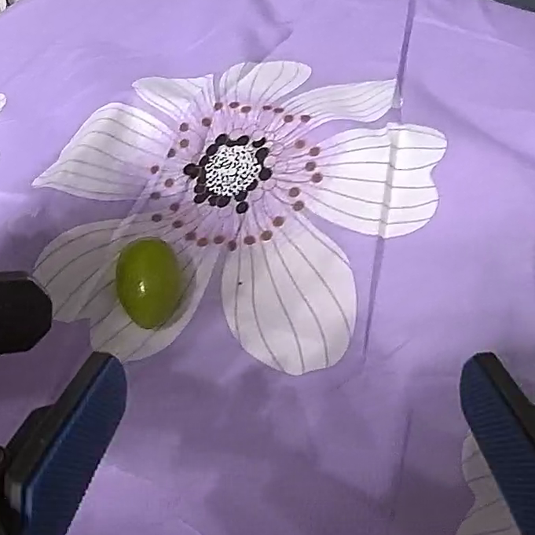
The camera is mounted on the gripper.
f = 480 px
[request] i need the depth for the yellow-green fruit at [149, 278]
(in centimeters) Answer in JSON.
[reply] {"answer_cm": 21.4}
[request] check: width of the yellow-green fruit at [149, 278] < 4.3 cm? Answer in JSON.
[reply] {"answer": true}
